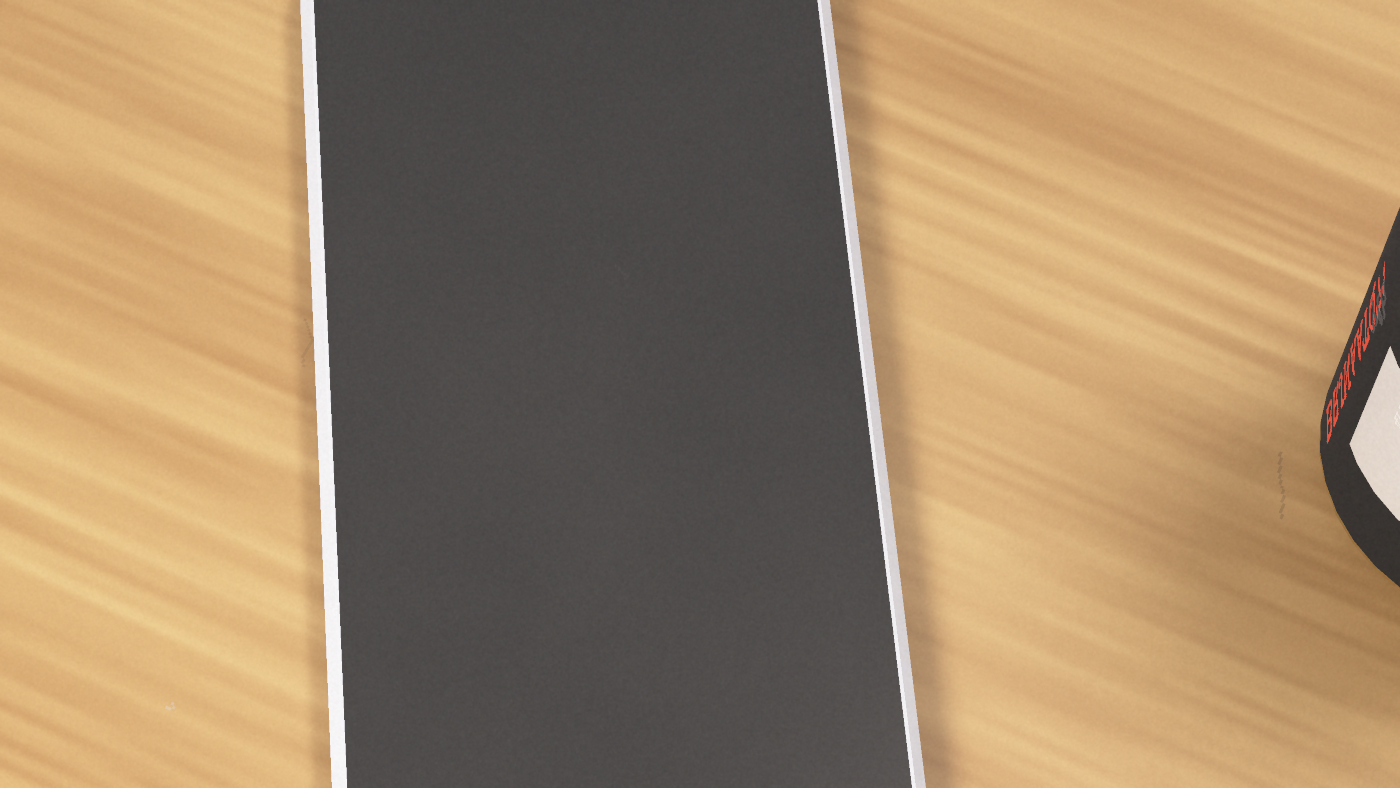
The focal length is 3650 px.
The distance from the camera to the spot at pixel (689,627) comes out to 48 centimeters.
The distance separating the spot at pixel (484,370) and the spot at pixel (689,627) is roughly 5 centimeters.
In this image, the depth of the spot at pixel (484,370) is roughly 50 centimeters.
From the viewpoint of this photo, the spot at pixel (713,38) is 52 centimeters away.
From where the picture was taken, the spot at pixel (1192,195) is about 52 centimeters away.
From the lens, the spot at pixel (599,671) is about 48 centimeters away.
